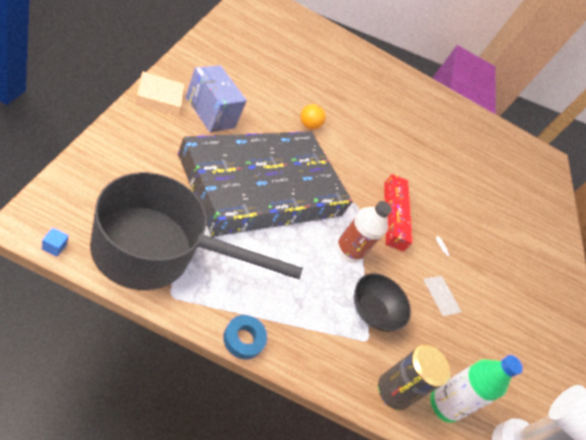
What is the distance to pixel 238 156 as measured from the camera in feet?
3.349

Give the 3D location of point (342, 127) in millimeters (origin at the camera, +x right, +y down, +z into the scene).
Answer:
(126, -235, 1310)

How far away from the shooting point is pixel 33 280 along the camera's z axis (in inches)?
68.12

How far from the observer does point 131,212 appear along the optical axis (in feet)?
2.977

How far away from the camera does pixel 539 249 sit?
132.5 centimetres

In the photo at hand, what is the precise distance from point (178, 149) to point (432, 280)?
23.23 inches

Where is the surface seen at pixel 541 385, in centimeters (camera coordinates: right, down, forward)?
(49.7, 32.9, 104.8)

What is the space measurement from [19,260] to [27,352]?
0.941m

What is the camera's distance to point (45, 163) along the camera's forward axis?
2.016 m

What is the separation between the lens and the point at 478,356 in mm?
1029

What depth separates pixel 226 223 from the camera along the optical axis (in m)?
0.928

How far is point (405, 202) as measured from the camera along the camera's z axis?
45.95 inches

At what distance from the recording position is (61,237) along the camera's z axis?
0.804 meters

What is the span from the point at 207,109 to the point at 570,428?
86.3cm

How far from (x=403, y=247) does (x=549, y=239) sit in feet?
1.682

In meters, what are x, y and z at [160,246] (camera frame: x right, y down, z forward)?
(-0.226, 0.044, 0.889)
